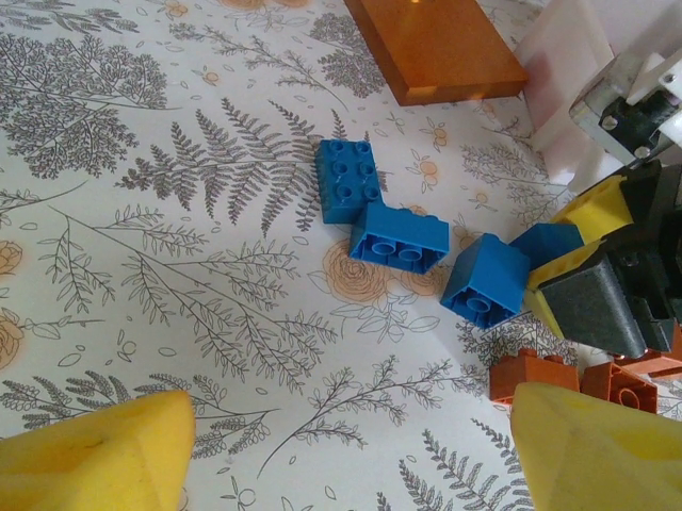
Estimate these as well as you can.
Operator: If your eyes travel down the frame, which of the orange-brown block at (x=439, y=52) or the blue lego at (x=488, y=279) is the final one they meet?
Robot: the blue lego
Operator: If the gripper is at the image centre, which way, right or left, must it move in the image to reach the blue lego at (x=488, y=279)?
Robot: right
